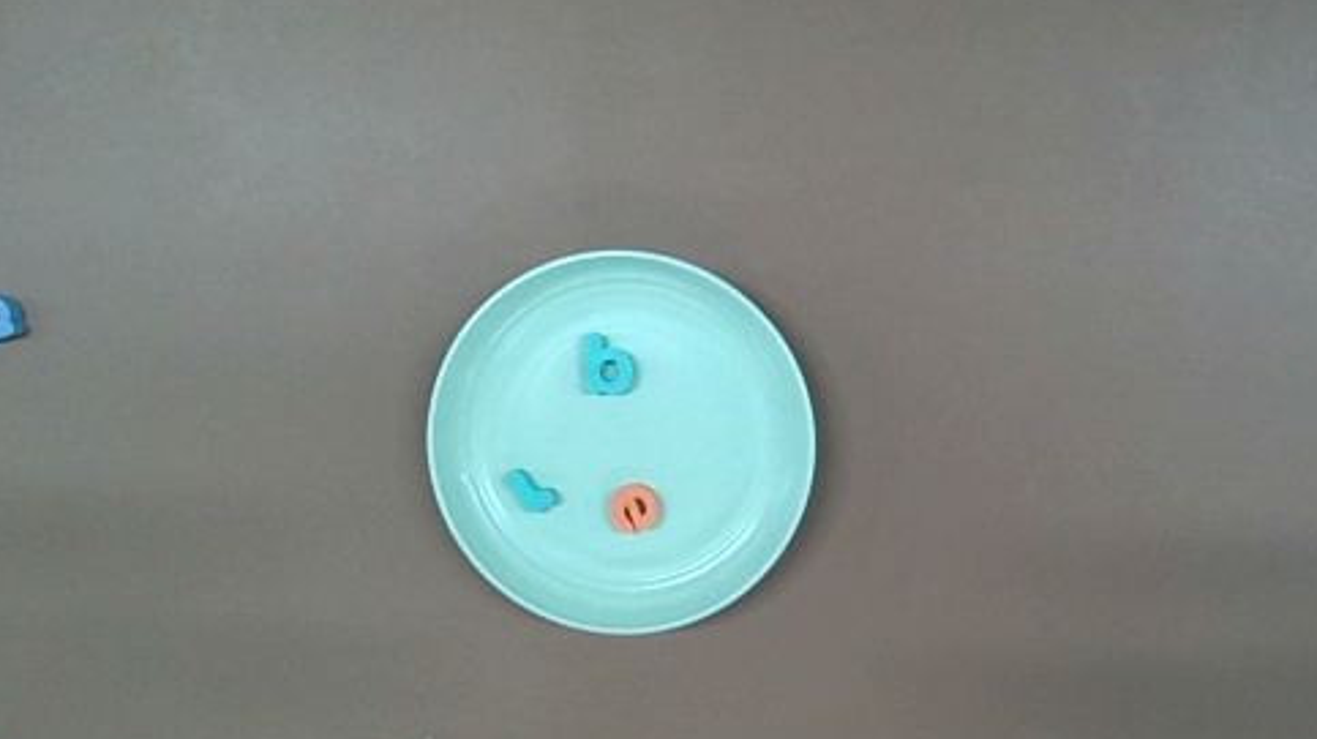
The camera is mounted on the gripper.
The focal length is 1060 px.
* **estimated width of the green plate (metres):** 0.20
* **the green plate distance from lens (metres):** 0.56
